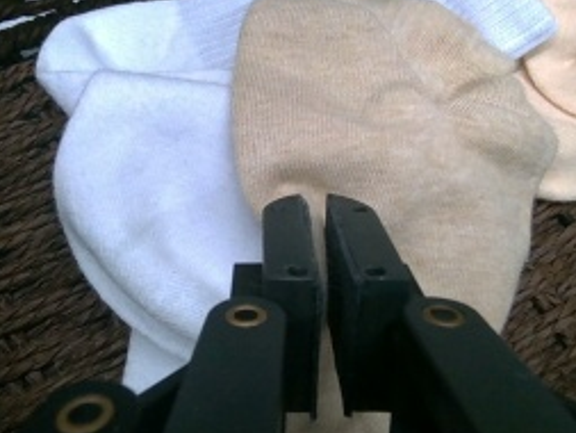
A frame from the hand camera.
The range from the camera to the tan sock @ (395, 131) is 10.3 centimeters.
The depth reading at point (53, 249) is 13.8 centimeters.
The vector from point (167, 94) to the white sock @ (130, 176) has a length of 2.3 centimeters.
